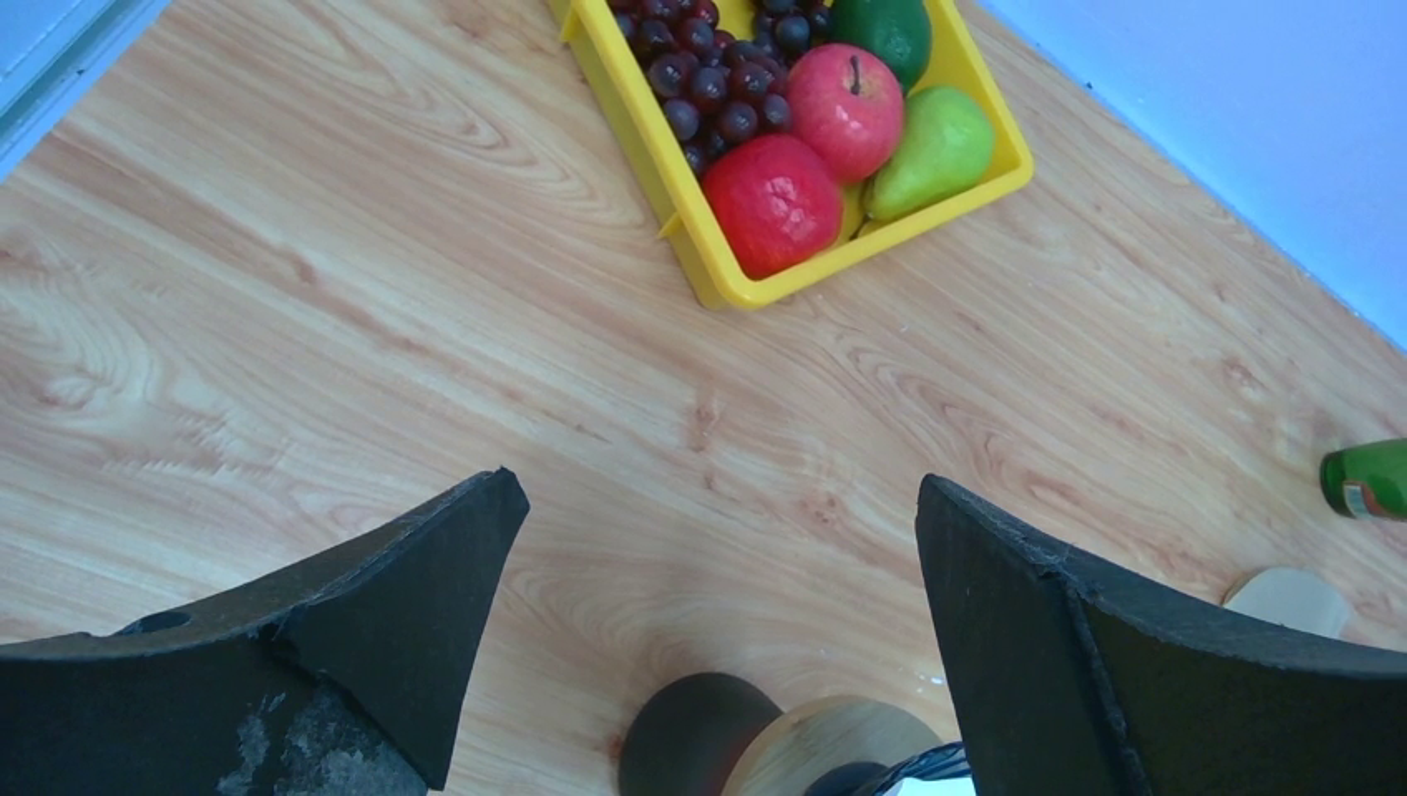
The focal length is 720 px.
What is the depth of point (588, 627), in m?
0.355
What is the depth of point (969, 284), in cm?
50.1
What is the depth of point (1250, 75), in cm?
56.0
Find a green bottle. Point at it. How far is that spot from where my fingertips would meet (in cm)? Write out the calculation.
Where the fingertips would meet: pixel (709, 488), depth ~ 14.9 cm
Green bottle: pixel (1361, 471), depth ~ 59.3 cm
Forward = object depth - fingertip depth = 59.3 - 14.9 = 44.4 cm
Right of the fingertips ~ 54.0 cm
Down from the fingertips ~ 3.9 cm
Straight-line distance = sqrt(forward**2 + right**2 + down**2) = sqrt(44.4**2 + 54.0**2 + 3.9**2) = 70.0 cm
